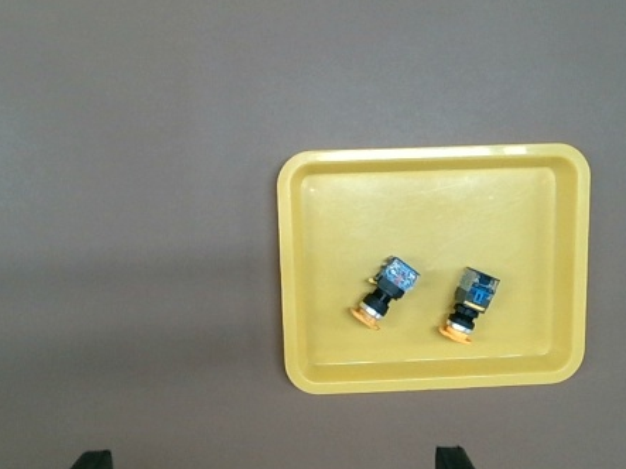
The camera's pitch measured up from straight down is 5°.
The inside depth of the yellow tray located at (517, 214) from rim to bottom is 2.4 cm.
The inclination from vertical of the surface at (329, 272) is 89°.
